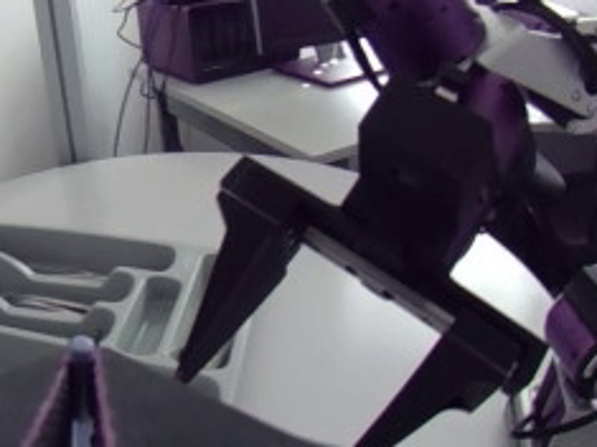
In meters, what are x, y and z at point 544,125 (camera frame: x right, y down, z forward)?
(0.574, -0.205, 1.214)

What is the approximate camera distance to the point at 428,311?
239 mm

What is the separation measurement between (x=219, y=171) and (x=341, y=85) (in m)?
0.56

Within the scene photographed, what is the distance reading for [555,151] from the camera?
123.3 centimetres

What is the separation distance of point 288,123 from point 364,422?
0.75m

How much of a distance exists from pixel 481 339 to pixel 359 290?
46.0 cm

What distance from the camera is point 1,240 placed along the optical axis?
25.75 inches

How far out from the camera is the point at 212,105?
1247 millimetres

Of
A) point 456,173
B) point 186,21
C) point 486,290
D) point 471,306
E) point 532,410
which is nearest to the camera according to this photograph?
point 456,173

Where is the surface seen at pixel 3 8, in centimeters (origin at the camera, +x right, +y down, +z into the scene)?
(-59.8, -46.6, 104.3)

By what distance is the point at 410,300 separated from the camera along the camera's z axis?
0.786ft

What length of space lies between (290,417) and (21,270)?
1.152ft

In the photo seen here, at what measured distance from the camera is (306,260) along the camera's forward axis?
2.370 feet

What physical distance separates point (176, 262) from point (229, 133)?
684 mm

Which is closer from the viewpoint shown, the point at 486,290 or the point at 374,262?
the point at 374,262

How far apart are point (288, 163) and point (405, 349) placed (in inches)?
18.49

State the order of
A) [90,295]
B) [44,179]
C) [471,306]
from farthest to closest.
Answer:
[44,179]
[90,295]
[471,306]

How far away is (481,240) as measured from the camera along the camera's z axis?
778mm

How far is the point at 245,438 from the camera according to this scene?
6.0cm

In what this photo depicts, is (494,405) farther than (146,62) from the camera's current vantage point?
No

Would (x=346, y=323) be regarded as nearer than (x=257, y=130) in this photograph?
Yes

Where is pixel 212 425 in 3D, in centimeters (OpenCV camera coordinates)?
(-0.9, 2.3, 6.4)

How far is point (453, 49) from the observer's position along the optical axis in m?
0.23
